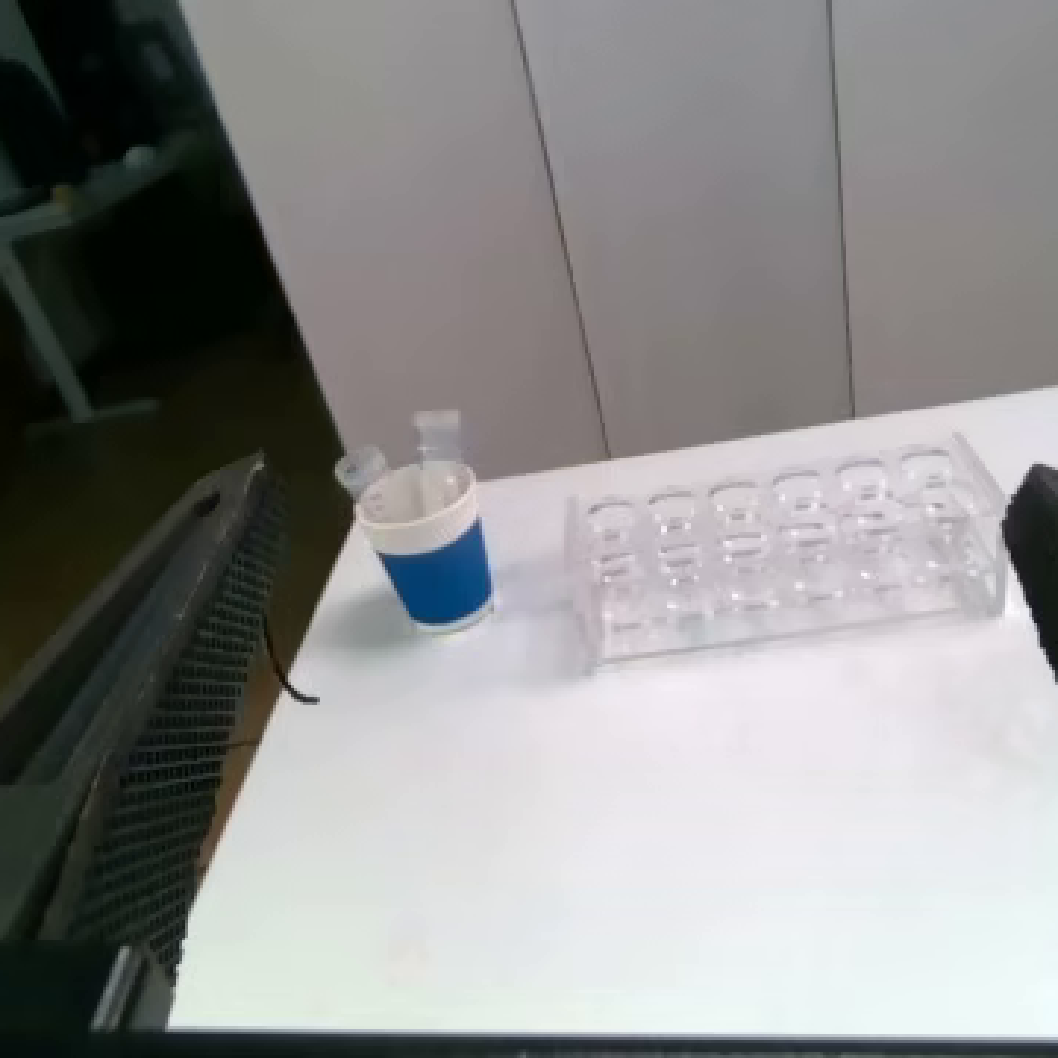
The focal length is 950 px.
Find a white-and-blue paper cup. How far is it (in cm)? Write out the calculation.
Location: (433, 548)
Opposite edges: (410, 465), (437, 631)
Size in pixels = sqrt((437 - 410)^2 + (631 - 465)^2) = 168 px
True size ≈ 10.7 cm
Depth = focal length * true size / size in pixels = 950 * 10.7 / 168 = 60.5 cm
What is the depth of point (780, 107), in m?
1.270
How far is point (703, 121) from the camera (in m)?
1.279
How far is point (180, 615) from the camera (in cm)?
8.7
